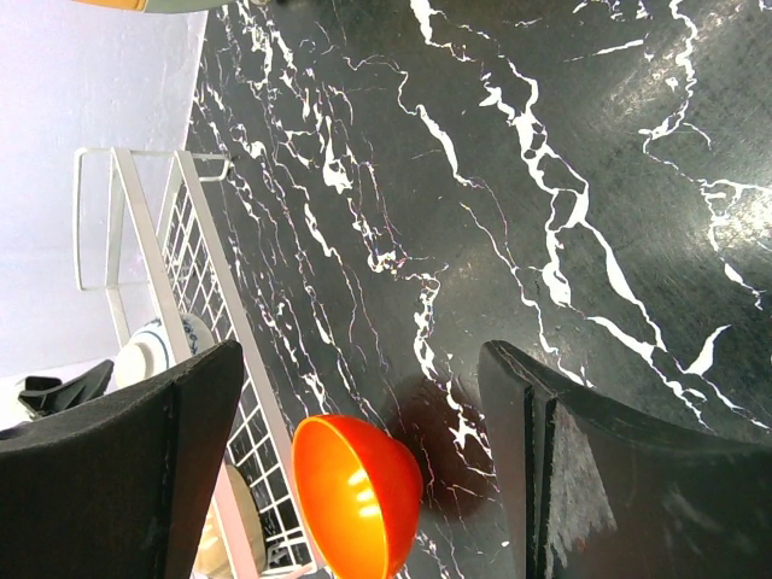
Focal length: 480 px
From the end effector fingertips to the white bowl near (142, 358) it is 35.7 centimetres.
